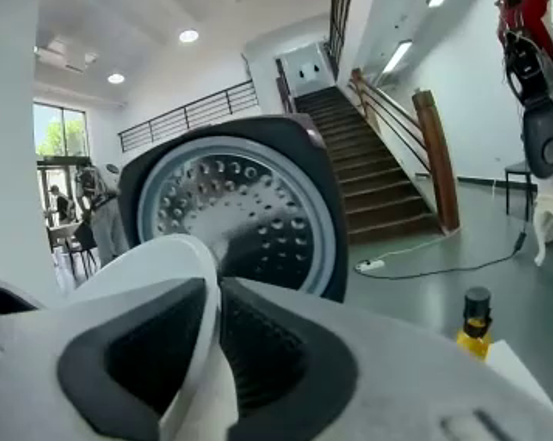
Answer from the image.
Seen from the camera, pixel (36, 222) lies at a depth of 2.4 feet.
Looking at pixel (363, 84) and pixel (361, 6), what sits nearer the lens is pixel (361, 6).
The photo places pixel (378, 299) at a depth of 5.2 feet.
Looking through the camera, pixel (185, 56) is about 16.7 feet away.
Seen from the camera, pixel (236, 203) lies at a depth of 0.8 feet.
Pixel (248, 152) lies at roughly 0.7 feet from the camera.
